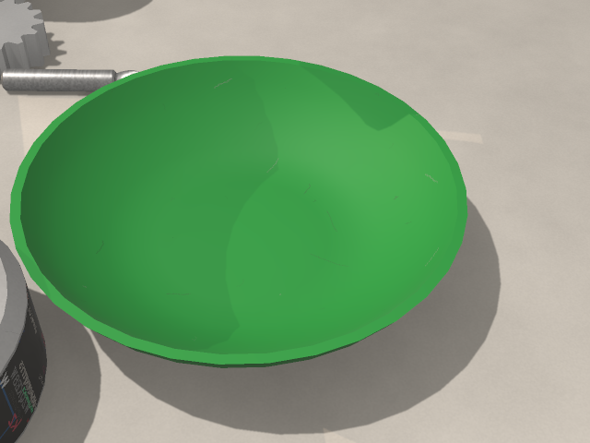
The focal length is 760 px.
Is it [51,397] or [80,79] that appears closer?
[51,397]

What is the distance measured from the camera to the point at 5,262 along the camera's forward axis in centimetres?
20.3

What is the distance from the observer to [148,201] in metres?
0.265

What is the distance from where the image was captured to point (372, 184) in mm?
266

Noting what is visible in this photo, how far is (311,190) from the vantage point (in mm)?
272

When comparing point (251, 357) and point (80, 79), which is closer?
point (251, 357)

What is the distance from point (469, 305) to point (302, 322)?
5.5cm

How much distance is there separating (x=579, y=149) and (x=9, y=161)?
219 millimetres

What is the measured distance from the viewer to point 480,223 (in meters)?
0.269

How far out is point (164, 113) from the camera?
27.9 centimetres

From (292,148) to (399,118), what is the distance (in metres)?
0.042

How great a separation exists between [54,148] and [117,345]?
0.228 ft

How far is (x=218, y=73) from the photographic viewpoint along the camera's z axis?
28.3 centimetres

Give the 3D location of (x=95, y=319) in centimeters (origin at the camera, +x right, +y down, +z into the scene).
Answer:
(-5.1, 2.5, 19.5)

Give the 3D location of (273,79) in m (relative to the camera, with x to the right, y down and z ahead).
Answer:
(-0.008, -0.053, 0.285)

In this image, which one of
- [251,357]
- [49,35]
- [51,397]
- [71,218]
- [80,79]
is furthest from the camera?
[49,35]

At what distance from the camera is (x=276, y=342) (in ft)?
0.710

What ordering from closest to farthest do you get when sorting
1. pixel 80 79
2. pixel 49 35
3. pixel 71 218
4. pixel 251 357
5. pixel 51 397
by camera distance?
pixel 251 357 → pixel 51 397 → pixel 71 218 → pixel 80 79 → pixel 49 35

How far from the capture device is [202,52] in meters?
0.342

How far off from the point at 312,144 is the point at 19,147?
4.38 inches

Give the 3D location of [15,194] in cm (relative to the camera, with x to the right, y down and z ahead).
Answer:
(-8.3, -0.8, 22.7)

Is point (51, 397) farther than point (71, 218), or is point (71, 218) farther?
point (71, 218)
